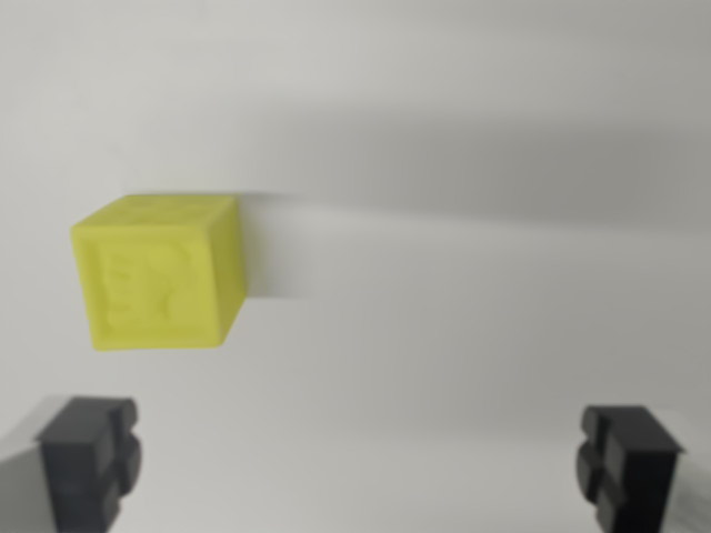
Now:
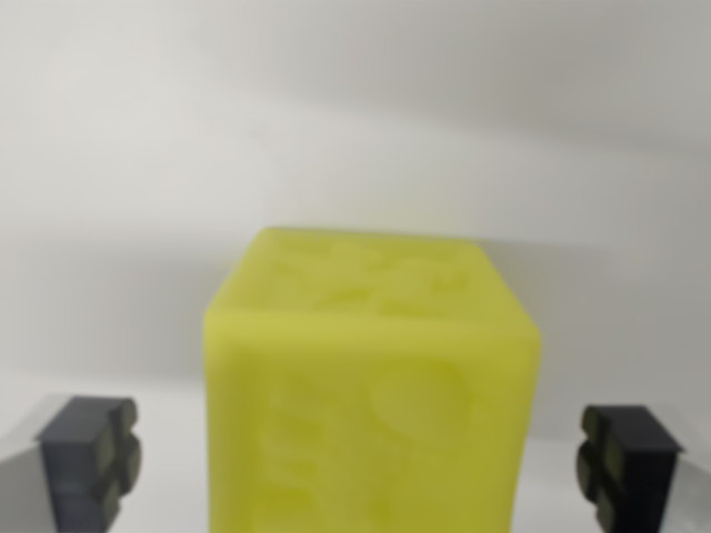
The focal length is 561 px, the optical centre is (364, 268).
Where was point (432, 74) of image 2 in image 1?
[194, 119]
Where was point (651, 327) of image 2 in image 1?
[329, 238]
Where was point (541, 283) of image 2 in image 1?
[269, 219]
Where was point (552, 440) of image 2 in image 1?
[291, 302]
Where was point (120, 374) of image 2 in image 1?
[63, 284]
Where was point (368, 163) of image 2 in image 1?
[171, 165]
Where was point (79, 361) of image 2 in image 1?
[41, 278]
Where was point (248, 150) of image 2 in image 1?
[110, 163]
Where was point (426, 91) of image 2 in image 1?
[193, 128]
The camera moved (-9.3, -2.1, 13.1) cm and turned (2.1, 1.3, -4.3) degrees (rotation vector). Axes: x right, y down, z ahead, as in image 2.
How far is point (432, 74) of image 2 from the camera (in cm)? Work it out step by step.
In image 1: (194, 119)
Lens distortion: small
With the camera's turn undone = (194, 119) rotated by (-2.1, -1.3, 4.3) degrees = (193, 127)
Parallax in x = 193 - 432 = -239 px
Pixels from centre = 193 - 364 = -171 px
Depth = (focal length * move right - pixels from centre * move ahead) / parallax = (561 * (-9.3) - (-171) * 13.1) / (-239) = (-5217.3 - (-2240.1)) / (-239) = -2977.2 / (-239) = 12.5 cm
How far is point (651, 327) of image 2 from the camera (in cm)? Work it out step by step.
In image 1: (329, 238)
Lens distortion: small
With the camera's turn undone = (329, 238) rotated by (-2.1, -1.3, 4.3) degrees = (318, 256)
Parallax in x = 318 - 651 = -333 px
Pixels from centre = 318 - 364 = -46 px
Depth = (focal length * move right - pixels from centre * move ahead) / parallax = (561 * (-9.3) - (-46) * 13.1) / (-333) = (-5217.3 - (-602.6)) / (-333) = -4614.7 / (-333) = 13.9 cm
